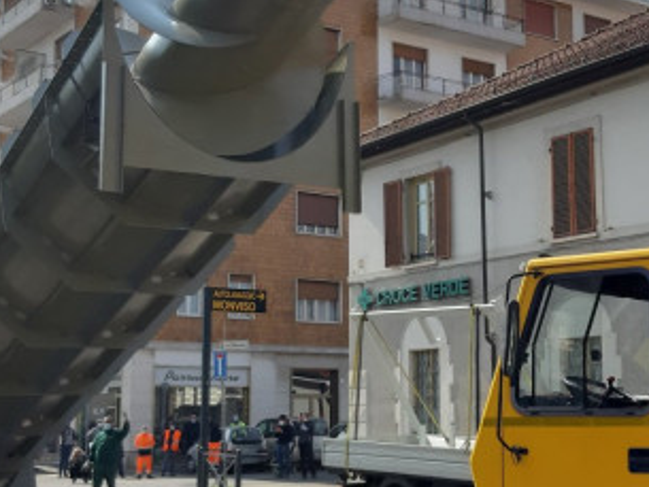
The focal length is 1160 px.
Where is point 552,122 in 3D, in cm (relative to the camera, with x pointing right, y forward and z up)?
(411, 2085, 219)

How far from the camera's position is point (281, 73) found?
9105mm

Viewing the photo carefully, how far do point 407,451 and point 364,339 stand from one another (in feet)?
6.28

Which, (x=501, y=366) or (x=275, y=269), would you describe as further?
(x=275, y=269)

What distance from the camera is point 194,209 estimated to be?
1009 centimetres

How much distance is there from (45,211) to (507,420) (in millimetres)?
5436

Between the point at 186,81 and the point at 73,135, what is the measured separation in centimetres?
152

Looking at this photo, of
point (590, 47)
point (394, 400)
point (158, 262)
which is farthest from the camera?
point (590, 47)

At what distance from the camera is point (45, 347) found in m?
11.8

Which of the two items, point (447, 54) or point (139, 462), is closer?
point (139, 462)

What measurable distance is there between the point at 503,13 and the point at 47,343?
1313 inches

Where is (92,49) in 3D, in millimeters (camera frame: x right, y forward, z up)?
(-1861, 9331, 1555)

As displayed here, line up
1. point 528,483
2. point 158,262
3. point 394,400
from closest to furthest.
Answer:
point 528,483 < point 158,262 < point 394,400

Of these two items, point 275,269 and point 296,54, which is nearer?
point 296,54

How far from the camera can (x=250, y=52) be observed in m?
8.49

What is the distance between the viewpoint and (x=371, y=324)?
15.7 metres

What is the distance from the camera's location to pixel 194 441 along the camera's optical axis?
3236 cm

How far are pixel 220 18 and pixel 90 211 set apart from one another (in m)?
2.61

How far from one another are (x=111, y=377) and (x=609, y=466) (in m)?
7.73

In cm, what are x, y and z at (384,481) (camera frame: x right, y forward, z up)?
(78, 1515, -311)

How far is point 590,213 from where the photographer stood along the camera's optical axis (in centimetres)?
1990

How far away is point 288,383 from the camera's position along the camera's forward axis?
38.0 metres

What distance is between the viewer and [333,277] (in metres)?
39.2
